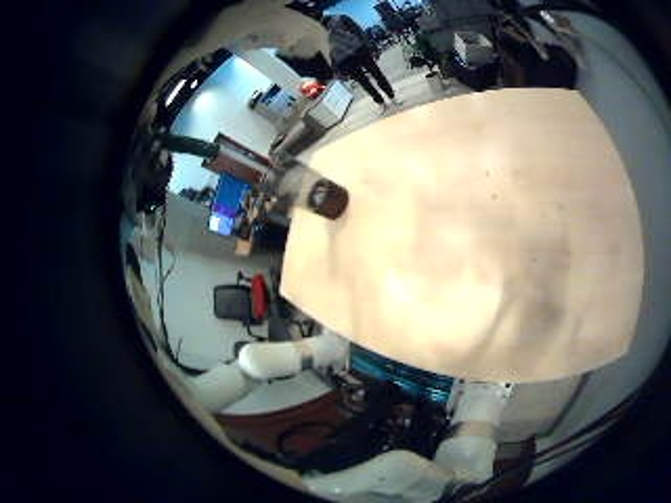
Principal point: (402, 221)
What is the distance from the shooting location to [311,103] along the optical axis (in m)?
2.227

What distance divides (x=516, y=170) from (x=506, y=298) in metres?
0.261

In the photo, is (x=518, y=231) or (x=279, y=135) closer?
(x=518, y=231)

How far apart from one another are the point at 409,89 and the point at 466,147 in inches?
89.01

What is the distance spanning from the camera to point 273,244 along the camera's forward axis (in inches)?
67.55

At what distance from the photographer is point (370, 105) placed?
7.023 ft

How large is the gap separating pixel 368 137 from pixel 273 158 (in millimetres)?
369

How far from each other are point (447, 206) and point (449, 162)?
0.386 ft

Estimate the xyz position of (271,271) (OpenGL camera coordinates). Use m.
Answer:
(-1.934, -0.733, -1.819)

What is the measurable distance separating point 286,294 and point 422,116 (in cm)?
89.1

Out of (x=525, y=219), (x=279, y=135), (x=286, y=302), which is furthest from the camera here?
(x=279, y=135)

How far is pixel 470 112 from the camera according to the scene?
1.242 feet

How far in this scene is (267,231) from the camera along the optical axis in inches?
64.17

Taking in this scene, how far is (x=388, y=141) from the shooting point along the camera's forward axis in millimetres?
496

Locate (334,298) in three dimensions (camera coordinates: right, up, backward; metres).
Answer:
(-0.203, -0.229, -0.415)

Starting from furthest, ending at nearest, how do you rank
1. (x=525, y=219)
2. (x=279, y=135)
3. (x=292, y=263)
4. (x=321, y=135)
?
(x=279, y=135) → (x=321, y=135) → (x=292, y=263) → (x=525, y=219)

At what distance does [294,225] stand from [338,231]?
344mm

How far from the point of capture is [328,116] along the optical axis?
226.6 cm

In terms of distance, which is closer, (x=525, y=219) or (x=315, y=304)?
(x=525, y=219)

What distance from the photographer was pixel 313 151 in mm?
2588

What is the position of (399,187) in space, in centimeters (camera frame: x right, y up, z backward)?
(-0.9, 9.2, -41.6)

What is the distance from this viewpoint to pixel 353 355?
0.384 metres

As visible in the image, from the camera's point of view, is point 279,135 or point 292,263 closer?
point 292,263
